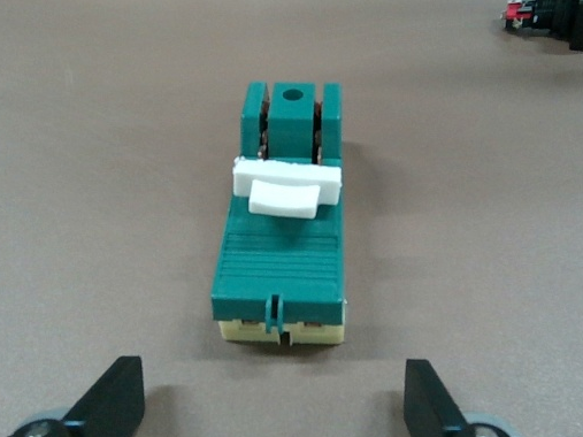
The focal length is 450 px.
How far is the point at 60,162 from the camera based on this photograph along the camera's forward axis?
237mm

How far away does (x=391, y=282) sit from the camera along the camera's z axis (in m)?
0.179

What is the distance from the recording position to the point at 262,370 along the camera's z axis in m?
0.156

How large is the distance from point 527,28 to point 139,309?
0.327 meters

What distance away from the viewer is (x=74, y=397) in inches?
5.98

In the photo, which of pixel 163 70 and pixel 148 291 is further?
pixel 163 70

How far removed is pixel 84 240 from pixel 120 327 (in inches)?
2.01

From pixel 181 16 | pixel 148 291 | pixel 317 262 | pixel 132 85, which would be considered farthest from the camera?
pixel 181 16

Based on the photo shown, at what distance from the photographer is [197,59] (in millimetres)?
310

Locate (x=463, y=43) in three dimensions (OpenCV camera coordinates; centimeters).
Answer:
(12.4, -12.7, 31.6)

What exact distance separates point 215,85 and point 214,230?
4.90 inches

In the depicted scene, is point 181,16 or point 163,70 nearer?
point 163,70

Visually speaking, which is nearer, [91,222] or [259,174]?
[259,174]

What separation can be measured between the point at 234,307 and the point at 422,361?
0.064 m

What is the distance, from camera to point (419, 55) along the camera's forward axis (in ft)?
0.999

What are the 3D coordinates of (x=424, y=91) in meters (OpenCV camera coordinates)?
(0.083, -0.079, 0.274)

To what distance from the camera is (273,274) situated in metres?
0.148

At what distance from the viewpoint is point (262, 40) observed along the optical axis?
326 mm

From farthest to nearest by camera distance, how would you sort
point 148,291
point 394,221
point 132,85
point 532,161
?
1. point 132,85
2. point 532,161
3. point 394,221
4. point 148,291

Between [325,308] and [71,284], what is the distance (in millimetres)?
109

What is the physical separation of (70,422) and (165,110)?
19.3 centimetres

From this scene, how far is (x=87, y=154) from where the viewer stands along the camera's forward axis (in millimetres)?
241

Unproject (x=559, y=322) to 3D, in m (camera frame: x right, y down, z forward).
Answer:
(0.101, 0.039, 0.164)
